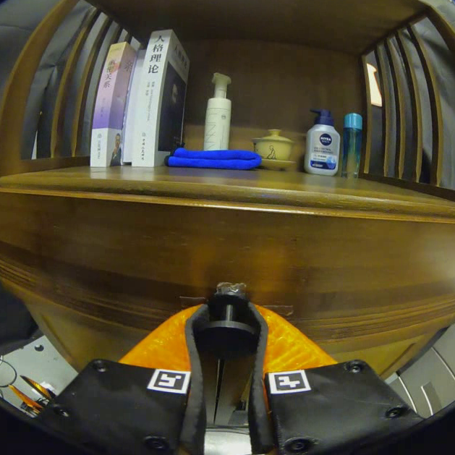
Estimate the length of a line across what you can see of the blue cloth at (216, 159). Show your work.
True size ≈ 13.4 cm
Edges: (168, 157), (260, 161)
Size in the image = √((260 − 168)² + (161 − 157)²) = 92 px
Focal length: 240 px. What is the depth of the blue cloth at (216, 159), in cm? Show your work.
Distance from the camera = focal length × true size / size in the image = 240 × 13.4 / 92 = 35.0 cm
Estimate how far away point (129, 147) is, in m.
0.327
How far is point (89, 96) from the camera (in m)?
0.293
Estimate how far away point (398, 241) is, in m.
0.160
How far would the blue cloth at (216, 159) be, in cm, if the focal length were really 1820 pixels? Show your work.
Distance from the camera = focal length × true size / size in the image = 1820 × 13.4 / 92 = 265.1 cm
